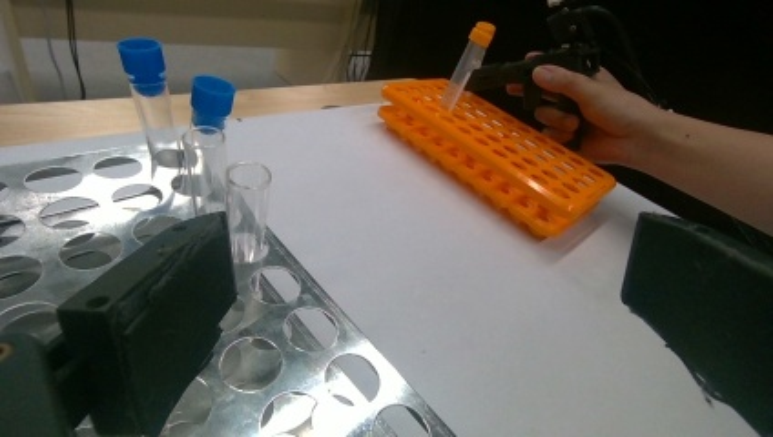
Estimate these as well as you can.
Prompt: If the photo were rotated 90 degrees clockwise, would the orange-capped tube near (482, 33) appear above or below the blue cap near (141, 51)?
Response: Below.

Prompt: Leaving out the nearer of the blue cap near (141, 51) and the orange-capped tube to the camera, is the orange-capped tube the one left?
Response: Yes.

Prompt: Taking horizontal pixel position as a number rising toward the right, does the orange-capped tube score higher than the blue cap near (141, 51)?
Response: Yes.

Prompt: Of the statements the blue cap near (141, 51) is nearer or the orange-capped tube is nearer, regarding closeness to the lens, which one holds?
Response: The blue cap is nearer.

